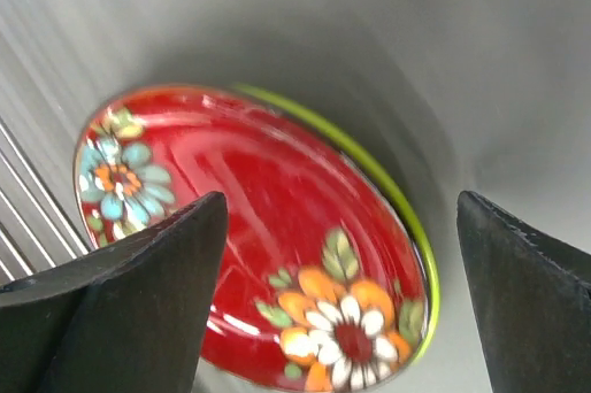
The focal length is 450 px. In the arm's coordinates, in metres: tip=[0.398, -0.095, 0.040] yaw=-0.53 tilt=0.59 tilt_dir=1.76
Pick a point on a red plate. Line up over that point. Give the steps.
Red plate: at (319, 311)
Spot straight below the gripper: (345, 197)
Gap right in the picture ≈ -0.015 m
Gap up in the picture ≈ -0.067 m
Picture right, in the arm's axes = (cos(yaw), sin(yaw)) = (cos(-0.53), sin(-0.53)) = (0.863, -0.506)
Picture up, in the arm's axes = (-sin(yaw), cos(yaw)) = (0.506, 0.863)
Move = gap right · picture right + gap up · picture up = -0.015 · (0.863, -0.506) + (-0.067) · (0.506, 0.863) = (-0.047, -0.050) m
Goal = tip + move = (0.398, -0.095) + (-0.047, -0.050) = (0.351, -0.145) m
Length of the move = √((-0.047)² + (-0.050)²) = 0.069 m
Lined up already (within 0.02 m)? 0.069 ≥ 0.02, so no
